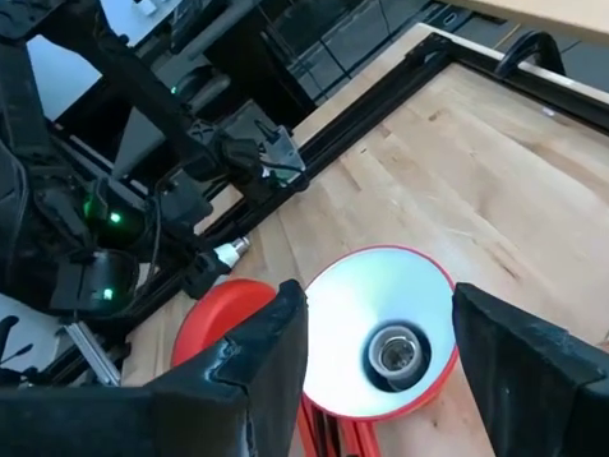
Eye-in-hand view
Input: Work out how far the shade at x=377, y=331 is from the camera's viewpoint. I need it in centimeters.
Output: approximately 33.2 cm
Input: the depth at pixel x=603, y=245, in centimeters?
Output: approximately 32.5 cm
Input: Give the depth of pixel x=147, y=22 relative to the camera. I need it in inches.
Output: approximately 99.1 in
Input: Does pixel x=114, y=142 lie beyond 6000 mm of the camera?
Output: no
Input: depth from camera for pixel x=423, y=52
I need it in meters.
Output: approximately 0.651 m
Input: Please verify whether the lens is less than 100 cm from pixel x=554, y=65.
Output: yes
